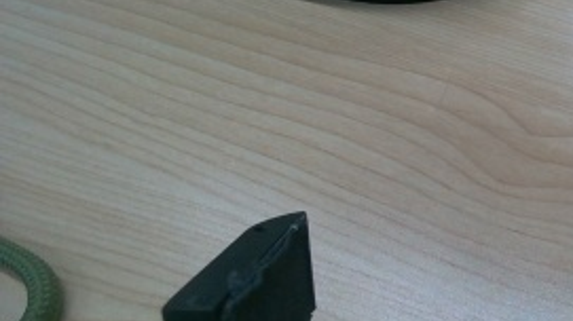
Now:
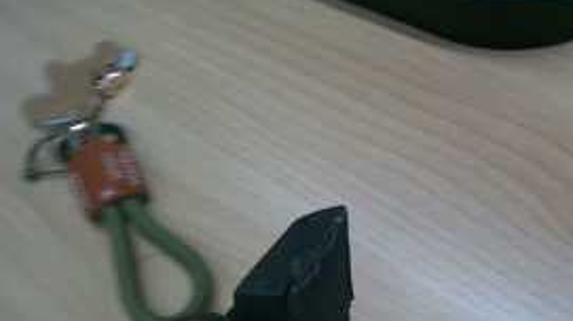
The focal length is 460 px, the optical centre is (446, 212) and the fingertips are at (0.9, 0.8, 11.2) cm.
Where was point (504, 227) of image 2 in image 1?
[422, 183]
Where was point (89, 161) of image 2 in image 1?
out of view
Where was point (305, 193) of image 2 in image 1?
[183, 173]
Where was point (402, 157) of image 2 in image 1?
[299, 122]
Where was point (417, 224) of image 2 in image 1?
[321, 192]
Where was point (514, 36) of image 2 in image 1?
out of view
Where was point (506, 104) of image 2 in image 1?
[413, 57]
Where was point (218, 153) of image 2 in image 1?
[71, 140]
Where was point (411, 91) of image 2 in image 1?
[304, 53]
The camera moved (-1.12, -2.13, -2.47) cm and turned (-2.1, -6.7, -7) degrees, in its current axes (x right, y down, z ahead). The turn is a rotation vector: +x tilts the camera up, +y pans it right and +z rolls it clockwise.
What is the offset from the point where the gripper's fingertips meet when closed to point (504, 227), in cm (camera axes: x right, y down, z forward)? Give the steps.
Match in image 1: (422, 183)
Lens distortion: small
With the camera's turn undone = (422, 183) rotated by (2.1, 6.7, 7) degrees = (481, 167)
Disparity in y = 167 - 227 = -60 px
Pixels from centre = 167 - 212 = -45 px
Depth = (focal length × move down - pixels from centre × move ahead) / disparity = (460 × (-2.13) - (-45) × (-2.47)) / (-60) = (-979.8 - 111.15) / (-60) = -1090.95 / (-60) = 18.2 cm
Right of the camera = (x - centre x) × depth / focal length = (504 - 446) × 18.2 / 460 = 2.3 cm
Down from the camera = (y - centre y) × depth / focal length = (227 - 212) × 18.2 / 460 = 0.6 cm
Offset = (right, down, depth) - fingertips = (2.3, 0.6, 18.2) - (0.9, 0.8, 11.2) = (1.4, -0.2, 7.0) cm
Between the fingers? no
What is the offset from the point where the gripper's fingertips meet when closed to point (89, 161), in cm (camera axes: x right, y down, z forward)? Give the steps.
Match in image 1: out of view, so can't triangulate
Depth ≈ 19.2 cm
Right of the camera = (x - centre x) × depth / focal length = (89 - 446) × 19.2 / 460 = -14.9 cm
Down from the camera = (y - centre y) × depth / focal length = (161 - 212) × 19.2 / 460 = -2.1 cm
Offset = (right, down, depth) - fingertips = (-14.9, -2.1, 19.2) - (0.9, 0.8, 11.2) = (-15.8, -2.9, 8.0) cm
Between the fingers? no
